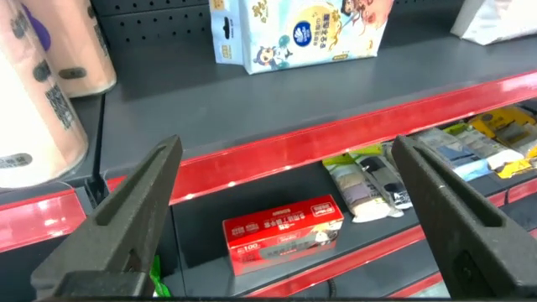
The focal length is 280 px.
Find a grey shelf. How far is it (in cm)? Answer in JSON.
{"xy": [252, 101], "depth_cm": 33.7}
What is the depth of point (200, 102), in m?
0.337
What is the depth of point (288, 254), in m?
0.587
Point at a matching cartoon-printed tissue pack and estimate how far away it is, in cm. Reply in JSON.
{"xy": [298, 28], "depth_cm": 35.5}
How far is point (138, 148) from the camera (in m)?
0.279
